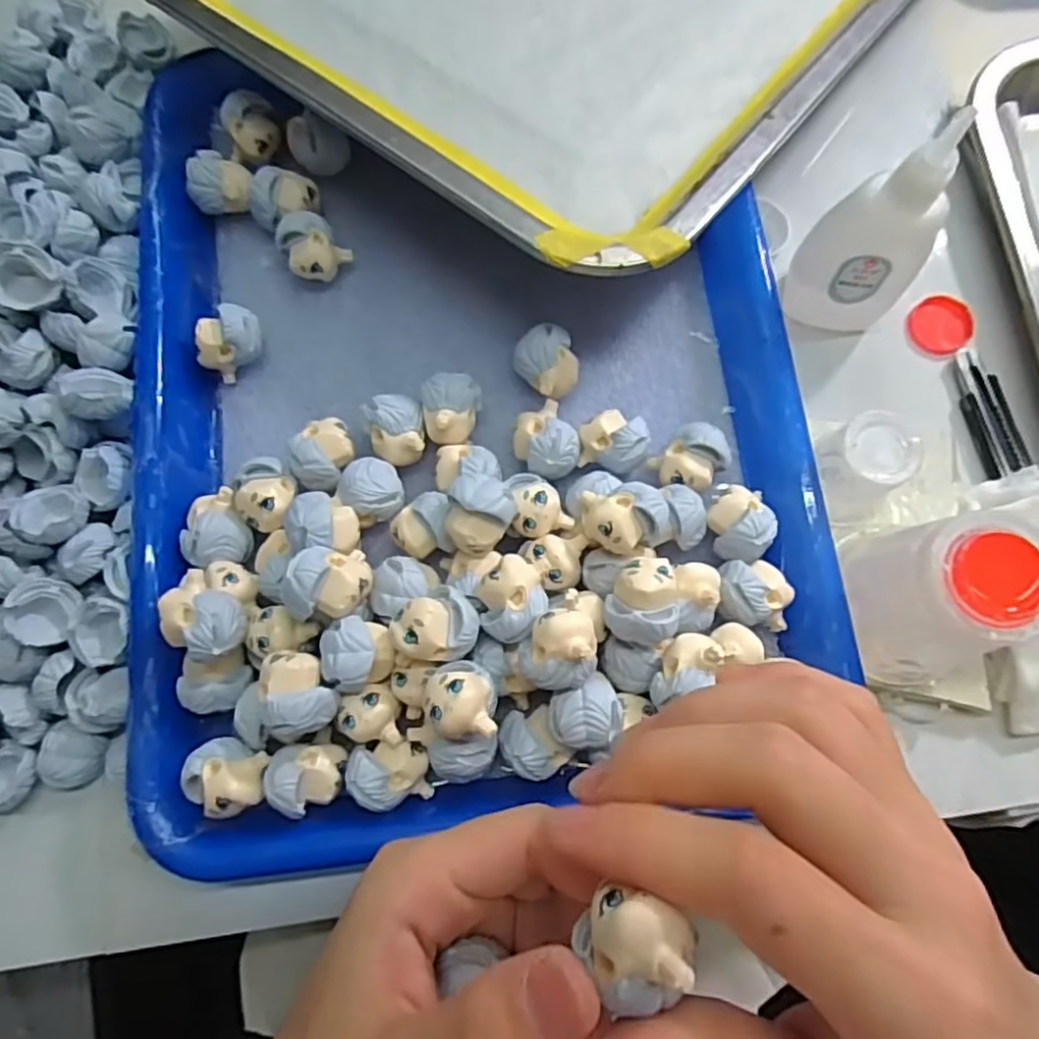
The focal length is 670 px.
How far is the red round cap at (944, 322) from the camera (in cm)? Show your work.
Endpoints: (905, 326), (974, 326)
Physical span ≈ 3.0 cm
Span in pixels = 974 − 905 = 69 px
Distance from the camera = focal length × physical span ÷ span in pixels = 670 × 3.0 ÷ 69 = 29.1 cm
